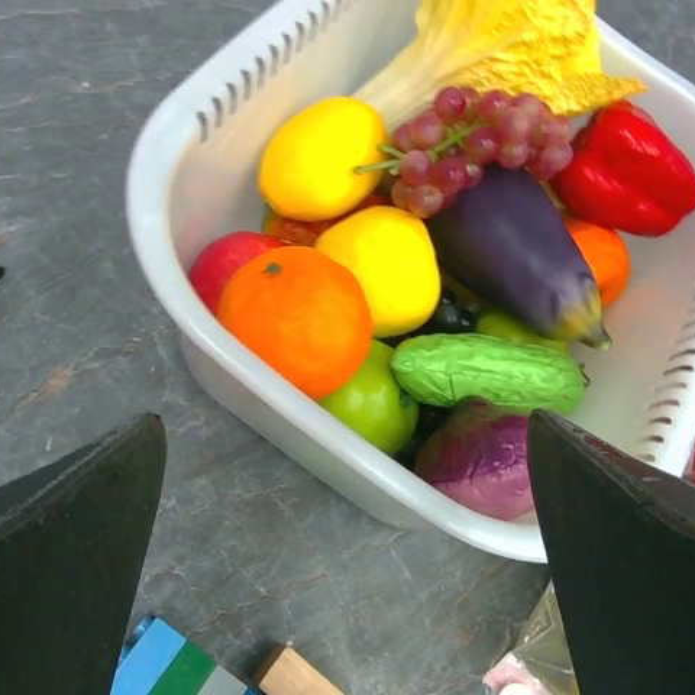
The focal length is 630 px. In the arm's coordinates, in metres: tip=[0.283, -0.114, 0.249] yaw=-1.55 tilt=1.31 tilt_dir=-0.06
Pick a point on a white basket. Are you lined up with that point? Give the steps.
White basket: pixel (313, 47)
Where the gripper would land if lowered vertically: (228, 543)
Gap right in the image ≈ 0.013 m
Gap up in the image ≈ 0.245 m
Image right, in the arm's axes = (cos(yaw), sin(yaw)) = (cos(-1.55), sin(-1.55)) = (0.021, -1.000)
Image up, in the arm's axes = (-sin(yaw), cos(yaw)) = (1.000, 0.021)
Move = gap right · image right + gap up · image up = 0.013 · (0.021, -1.000) + 0.245 · (1.000, 0.021) = (0.245, -0.008) m
Goal = tip + move = (0.283, -0.114) + (0.245, -0.008) = (0.528, -0.122) m
Length of the move = √(0.245² + (-0.008)²) = 0.245 m
Lined up (within 0.02 m)? 0.245 ≥ 0.02, so no
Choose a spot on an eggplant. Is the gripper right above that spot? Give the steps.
Eggplant: pixel (506, 246)
Where the gripper would land if lowered vertically: (228, 543)
Gap right in the image ≈ 0.130 m
Gap up in the image ≈ 0.149 m
Image right, in the arm's axes = (cos(yaw), sin(yaw)) = (cos(-1.55), sin(-1.55)) = (0.021, -1.000)
Image up, in the arm's axes = (-sin(yaw), cos(yaw)) = (1.000, 0.021)
Move = gap right · image right + gap up · image up = 0.130 · (0.021, -1.000) + 0.149 · (1.000, 0.021) = (0.152, -0.127) m
Goal = tip + move = (0.283, -0.114) + (0.152, -0.127) = (0.435, -0.241) m
Length of the move = √(0.152² + (-0.127)²) = 0.198 m
Lined up (within 0.02 m)? 0.198 ≥ 0.02, so no
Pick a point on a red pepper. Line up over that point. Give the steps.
Red pepper: pixel (629, 187)
Where the gripper would land if lowered vertically: (228, 543)
Gap right in the image ≈ 0.213 m
Gap up in the image ≈ 0.200 m
Image right, in the arm's axes = (cos(yaw), sin(yaw)) = (cos(-1.55), sin(-1.55)) = (0.021, -1.000)
Image up, in the arm's axes = (-sin(yaw), cos(yaw)) = (1.000, 0.021)
Move = gap right · image right + gap up · image up = 0.213 · (0.021, -1.000) + 0.200 · (1.000, 0.021) = (0.204, -0.209) m
Goal = tip + move = (0.283, -0.114) + (0.204, -0.209) = (0.487, -0.323) m
Length of the move = √(0.204² + (-0.209)²) = 0.292 m
Lined up before the move (within 0.02 m)? 0.292 ≥ 0.02, so no
